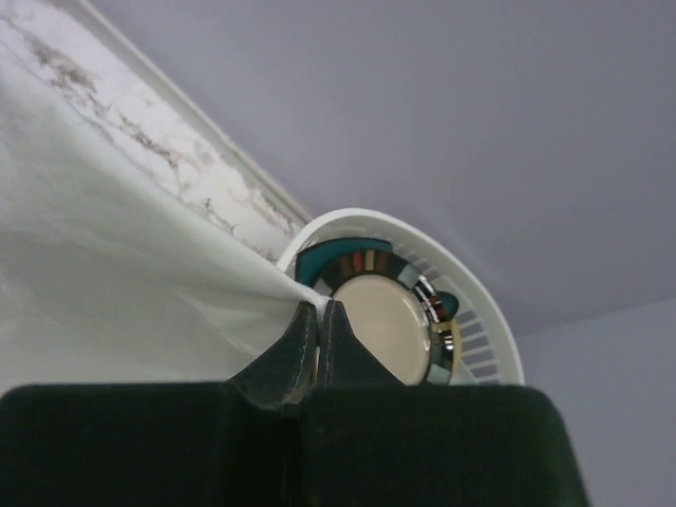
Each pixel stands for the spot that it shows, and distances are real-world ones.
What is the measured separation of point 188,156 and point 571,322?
2.038 ft

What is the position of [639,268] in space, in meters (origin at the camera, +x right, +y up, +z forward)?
(0.375, -0.016, 0.515)

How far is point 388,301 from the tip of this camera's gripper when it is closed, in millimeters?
408

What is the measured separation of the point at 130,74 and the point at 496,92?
0.510m

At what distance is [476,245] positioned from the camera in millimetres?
603

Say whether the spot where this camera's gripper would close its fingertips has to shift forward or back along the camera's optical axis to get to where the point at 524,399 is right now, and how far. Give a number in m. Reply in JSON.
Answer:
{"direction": "back", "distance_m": 0.116}

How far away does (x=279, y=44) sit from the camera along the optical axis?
1.706ft

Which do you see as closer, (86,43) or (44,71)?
(44,71)

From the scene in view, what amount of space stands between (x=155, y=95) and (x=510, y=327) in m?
0.665

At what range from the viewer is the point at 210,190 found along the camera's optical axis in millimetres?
604

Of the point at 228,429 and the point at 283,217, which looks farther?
the point at 283,217

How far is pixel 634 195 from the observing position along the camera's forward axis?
1.510 ft

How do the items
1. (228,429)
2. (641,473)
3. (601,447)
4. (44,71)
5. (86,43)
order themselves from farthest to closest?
(86,43) > (44,71) > (601,447) > (641,473) > (228,429)

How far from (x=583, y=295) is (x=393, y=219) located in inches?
11.51

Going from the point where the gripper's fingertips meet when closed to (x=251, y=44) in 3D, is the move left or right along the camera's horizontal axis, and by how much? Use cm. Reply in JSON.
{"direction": "left", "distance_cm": 11.0}

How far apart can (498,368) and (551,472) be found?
0.631 metres

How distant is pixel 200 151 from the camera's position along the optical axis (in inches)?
24.39

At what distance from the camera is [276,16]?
1.628ft

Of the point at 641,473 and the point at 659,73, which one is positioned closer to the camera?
the point at 659,73

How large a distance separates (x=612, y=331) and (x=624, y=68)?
34.3cm

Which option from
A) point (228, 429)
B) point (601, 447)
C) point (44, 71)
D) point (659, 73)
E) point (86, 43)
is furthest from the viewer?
point (86, 43)

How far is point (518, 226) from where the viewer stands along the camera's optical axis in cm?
55.2

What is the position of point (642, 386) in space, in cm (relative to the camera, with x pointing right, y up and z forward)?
(35.1, -15.2, 47.6)

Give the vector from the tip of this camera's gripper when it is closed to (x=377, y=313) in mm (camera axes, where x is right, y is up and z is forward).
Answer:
(53, -54, 387)

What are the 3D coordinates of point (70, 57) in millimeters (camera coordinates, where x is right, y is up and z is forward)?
(-369, 270, 558)

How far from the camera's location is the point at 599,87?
40.7cm

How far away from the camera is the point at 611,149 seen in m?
0.440
